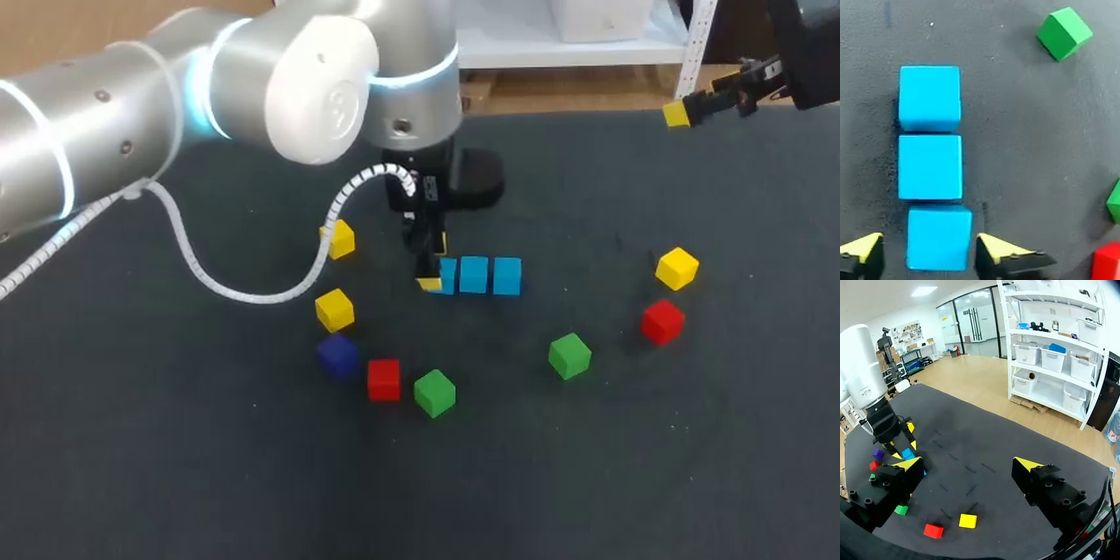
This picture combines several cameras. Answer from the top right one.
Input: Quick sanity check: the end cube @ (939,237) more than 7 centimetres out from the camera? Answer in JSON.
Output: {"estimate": true}
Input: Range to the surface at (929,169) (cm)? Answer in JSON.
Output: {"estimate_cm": 9.7}
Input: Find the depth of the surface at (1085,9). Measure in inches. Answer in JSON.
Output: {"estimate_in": 7.7}
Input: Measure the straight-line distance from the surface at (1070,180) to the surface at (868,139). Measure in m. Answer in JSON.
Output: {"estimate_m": 0.141}
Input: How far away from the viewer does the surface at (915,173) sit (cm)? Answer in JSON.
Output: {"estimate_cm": 9.5}
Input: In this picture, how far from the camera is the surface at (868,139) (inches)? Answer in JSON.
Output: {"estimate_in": 4.7}
